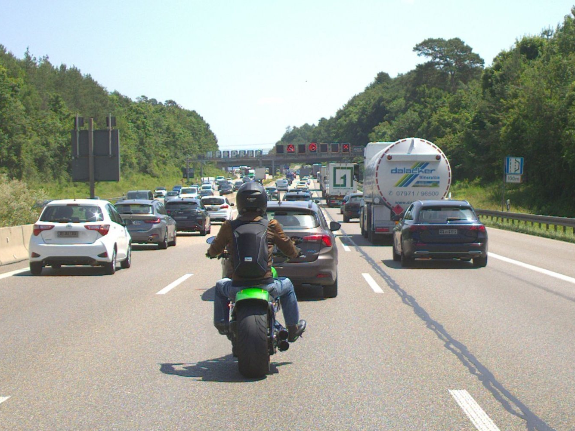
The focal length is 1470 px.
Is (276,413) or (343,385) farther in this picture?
(343,385)

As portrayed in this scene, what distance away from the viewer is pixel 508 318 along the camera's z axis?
61.0 ft

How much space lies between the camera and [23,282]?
1022 inches

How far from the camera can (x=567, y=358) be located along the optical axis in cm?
1417

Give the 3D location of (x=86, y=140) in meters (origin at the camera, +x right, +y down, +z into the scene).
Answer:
(-7.71, -2.86, 56.65)

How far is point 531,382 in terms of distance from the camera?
12.2 meters

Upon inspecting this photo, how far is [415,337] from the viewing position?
16160 mm

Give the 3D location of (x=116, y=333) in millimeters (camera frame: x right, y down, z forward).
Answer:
(-1912, 1308, 16504)

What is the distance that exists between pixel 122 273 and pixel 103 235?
0.85 meters

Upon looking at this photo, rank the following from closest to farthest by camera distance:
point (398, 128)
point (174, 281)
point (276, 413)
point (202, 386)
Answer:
point (276, 413) < point (202, 386) < point (174, 281) < point (398, 128)

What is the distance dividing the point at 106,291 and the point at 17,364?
400 inches

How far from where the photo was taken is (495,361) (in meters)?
13.8

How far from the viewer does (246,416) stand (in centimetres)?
1025

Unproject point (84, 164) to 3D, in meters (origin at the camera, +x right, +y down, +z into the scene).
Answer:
(-7.78, -1.96, 56.70)

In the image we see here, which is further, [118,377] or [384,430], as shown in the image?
[118,377]

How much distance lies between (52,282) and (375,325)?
9.97 meters

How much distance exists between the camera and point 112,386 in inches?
469

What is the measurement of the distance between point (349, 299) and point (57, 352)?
8.08 m

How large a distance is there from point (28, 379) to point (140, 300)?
30.3 ft

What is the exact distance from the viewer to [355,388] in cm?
1184

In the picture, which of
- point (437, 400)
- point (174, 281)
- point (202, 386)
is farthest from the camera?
point (174, 281)

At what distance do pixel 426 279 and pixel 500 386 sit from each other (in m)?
15.0

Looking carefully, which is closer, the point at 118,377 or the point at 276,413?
the point at 276,413
